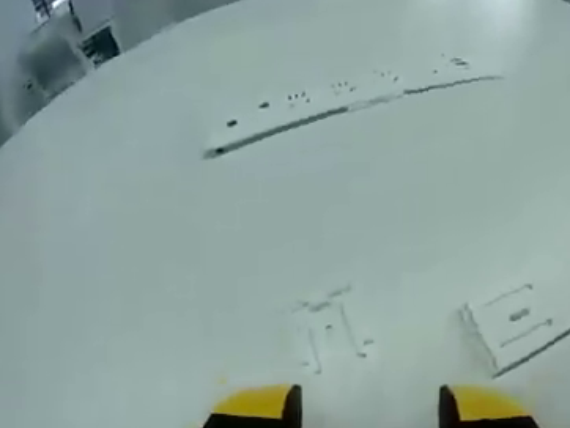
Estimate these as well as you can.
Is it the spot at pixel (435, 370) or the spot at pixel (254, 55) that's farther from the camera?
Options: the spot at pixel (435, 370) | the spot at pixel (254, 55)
the spot at pixel (254, 55)

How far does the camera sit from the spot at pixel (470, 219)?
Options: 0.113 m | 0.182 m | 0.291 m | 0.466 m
0.182 m

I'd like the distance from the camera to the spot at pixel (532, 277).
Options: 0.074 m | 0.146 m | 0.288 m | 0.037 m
0.146 m

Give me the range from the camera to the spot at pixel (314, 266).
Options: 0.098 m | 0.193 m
0.193 m

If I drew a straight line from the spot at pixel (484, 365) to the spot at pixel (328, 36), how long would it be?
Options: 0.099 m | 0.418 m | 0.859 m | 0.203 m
0.418 m

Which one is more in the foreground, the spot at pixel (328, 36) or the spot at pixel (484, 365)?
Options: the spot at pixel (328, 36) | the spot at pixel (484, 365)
the spot at pixel (484, 365)

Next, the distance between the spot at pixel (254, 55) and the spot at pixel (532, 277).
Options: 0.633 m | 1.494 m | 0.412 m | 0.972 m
0.412 m

